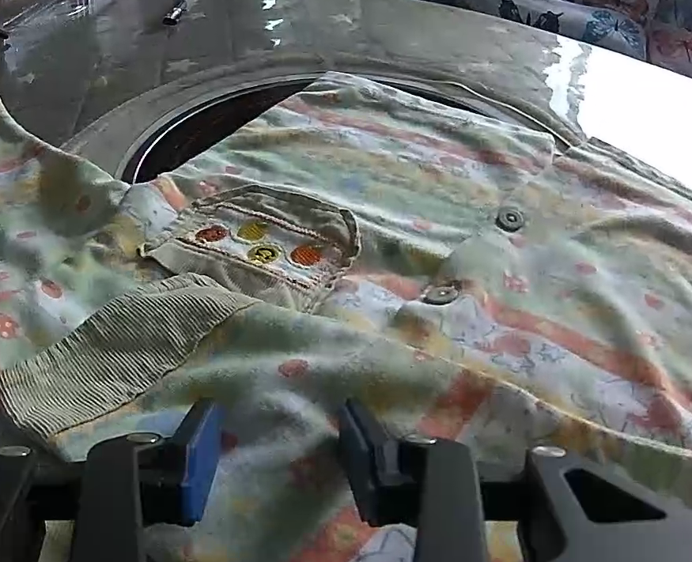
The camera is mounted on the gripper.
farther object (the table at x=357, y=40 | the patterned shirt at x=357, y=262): The table
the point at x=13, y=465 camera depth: 3 inches
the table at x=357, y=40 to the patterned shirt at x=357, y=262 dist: 11 inches
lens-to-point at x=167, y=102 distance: 14 inches
